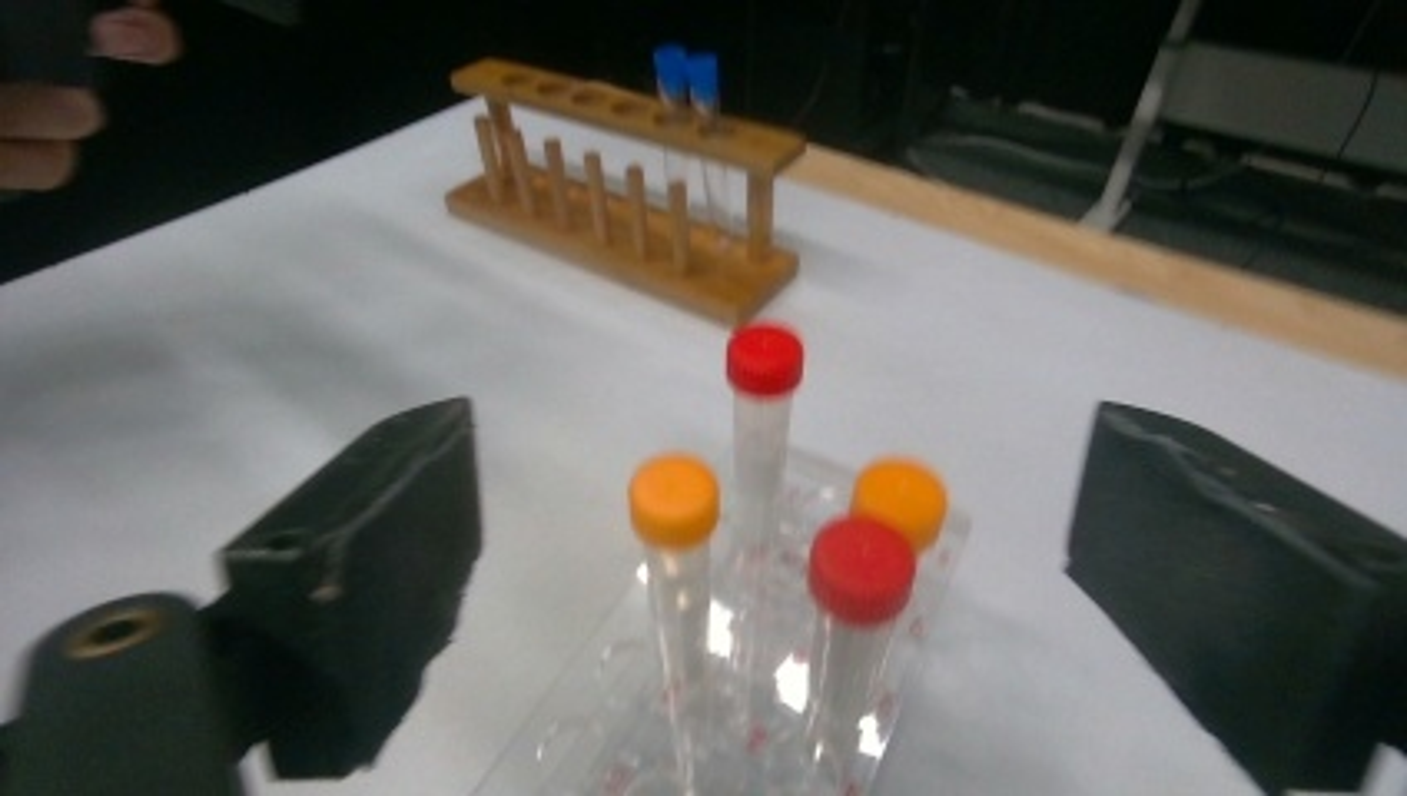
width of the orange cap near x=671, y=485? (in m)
0.019 m
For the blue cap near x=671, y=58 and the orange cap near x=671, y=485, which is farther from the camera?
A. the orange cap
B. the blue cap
B.
